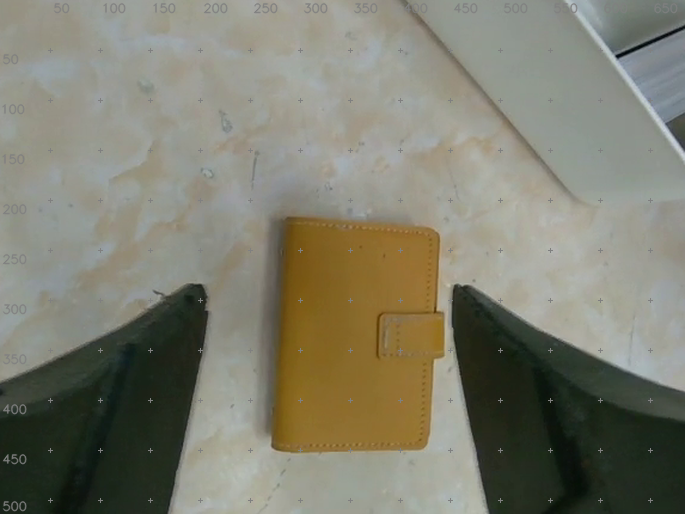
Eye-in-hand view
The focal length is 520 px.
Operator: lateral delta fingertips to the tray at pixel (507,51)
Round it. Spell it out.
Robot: right: eight centimetres
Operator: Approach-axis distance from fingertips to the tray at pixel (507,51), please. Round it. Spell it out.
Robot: fourteen centimetres
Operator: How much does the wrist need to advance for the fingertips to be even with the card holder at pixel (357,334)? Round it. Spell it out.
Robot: three centimetres
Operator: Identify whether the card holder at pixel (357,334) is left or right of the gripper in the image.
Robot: right
